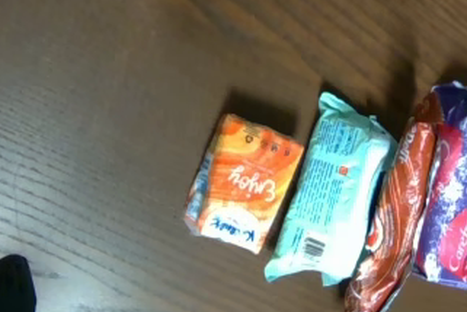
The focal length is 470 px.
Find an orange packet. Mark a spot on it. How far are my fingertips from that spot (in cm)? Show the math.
Where the fingertips would meet: pixel (254, 284), depth ~ 9.5 cm
Orange packet: pixel (252, 156), depth ~ 28.5 cm
Ahead = object depth - fingertip depth = 28.5 - 9.5 = 19.0 cm
Right of the fingertips ~ -0.3 cm
Down from the fingertips ~ -1.0 cm
Distance = sqrt(ahead**2 + right**2 + down**2) = sqrt(19.0**2 + (-0.3)**2 + (-1.0)**2) = 19.0 cm
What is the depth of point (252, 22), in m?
0.309
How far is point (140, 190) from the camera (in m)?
0.303
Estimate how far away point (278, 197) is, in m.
0.290
